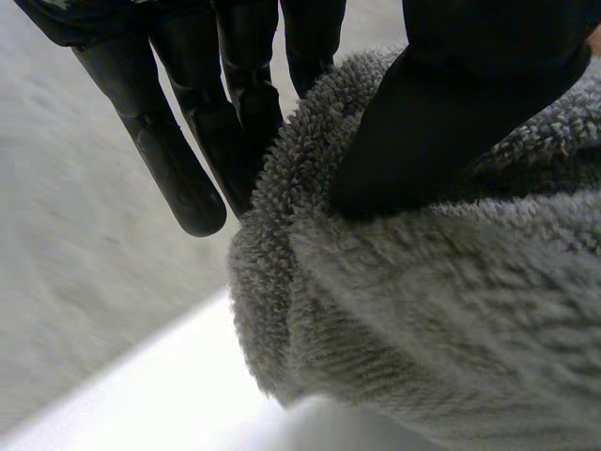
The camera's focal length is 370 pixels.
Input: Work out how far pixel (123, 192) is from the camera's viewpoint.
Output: Around 21.0 inches.
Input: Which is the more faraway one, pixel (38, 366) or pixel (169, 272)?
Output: Pixel (169, 272).
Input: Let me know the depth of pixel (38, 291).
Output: Around 17.8 inches.
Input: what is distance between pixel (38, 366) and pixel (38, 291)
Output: Around 3.5 inches.
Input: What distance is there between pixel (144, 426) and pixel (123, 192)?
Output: Around 13.0 inches.
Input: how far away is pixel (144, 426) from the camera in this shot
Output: Around 12.9 inches.
